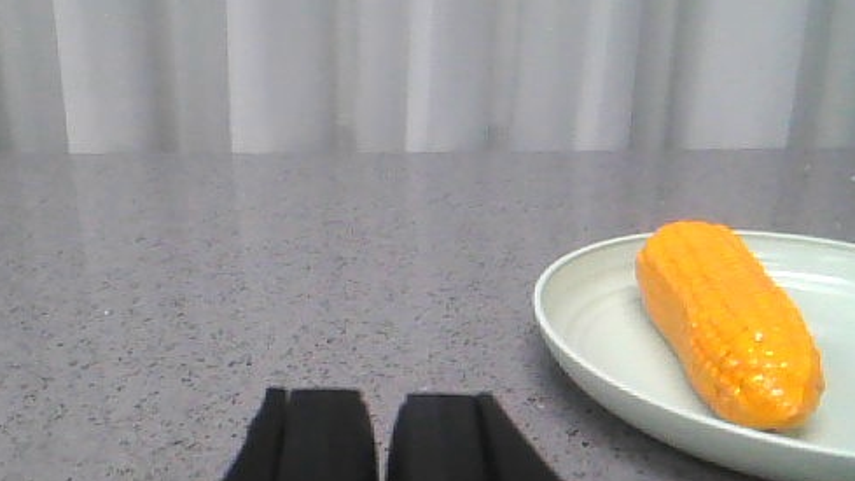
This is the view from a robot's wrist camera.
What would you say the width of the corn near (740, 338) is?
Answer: 4.5 centimetres
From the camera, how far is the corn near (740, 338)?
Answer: 29.7 centimetres
